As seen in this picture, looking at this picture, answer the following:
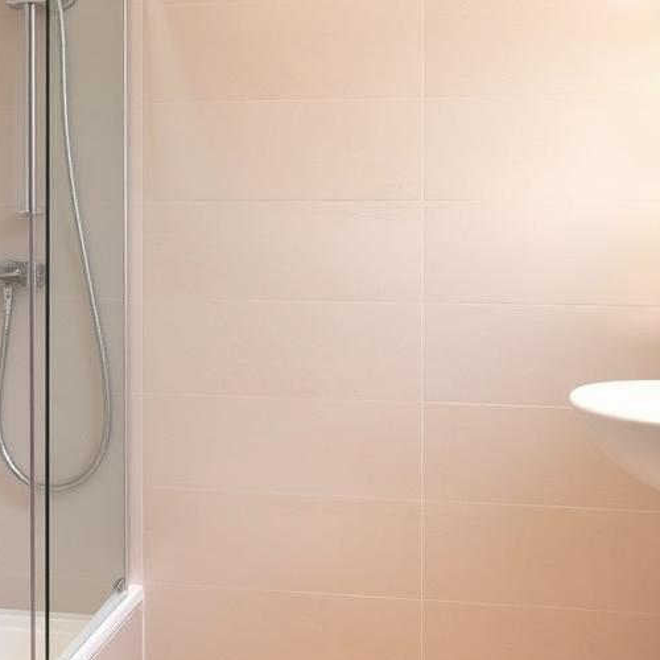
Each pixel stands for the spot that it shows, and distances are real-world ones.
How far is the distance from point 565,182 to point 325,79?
20.7 inches

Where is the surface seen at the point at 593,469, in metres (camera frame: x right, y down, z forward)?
(0.52, 0.28, 2.08)

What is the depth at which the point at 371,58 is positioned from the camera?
208 cm

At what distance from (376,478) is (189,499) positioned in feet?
1.33

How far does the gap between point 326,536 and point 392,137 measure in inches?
33.1

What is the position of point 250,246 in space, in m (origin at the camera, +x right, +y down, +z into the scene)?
(-0.17, -0.18, 2.13)

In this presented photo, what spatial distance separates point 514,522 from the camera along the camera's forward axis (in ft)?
6.90

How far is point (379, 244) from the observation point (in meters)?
2.10

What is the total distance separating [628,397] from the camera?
5.32 ft

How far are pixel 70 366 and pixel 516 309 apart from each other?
887 mm

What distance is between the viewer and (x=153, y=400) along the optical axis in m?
2.18

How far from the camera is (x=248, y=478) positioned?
2166 mm

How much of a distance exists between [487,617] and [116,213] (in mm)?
1126

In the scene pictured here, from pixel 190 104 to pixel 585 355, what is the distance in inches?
37.7

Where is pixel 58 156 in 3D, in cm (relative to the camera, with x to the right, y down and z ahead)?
(-49, -31, 180)

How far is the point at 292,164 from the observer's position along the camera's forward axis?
2.11 meters

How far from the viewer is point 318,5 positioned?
6.85 feet

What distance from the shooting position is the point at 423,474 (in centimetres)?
213
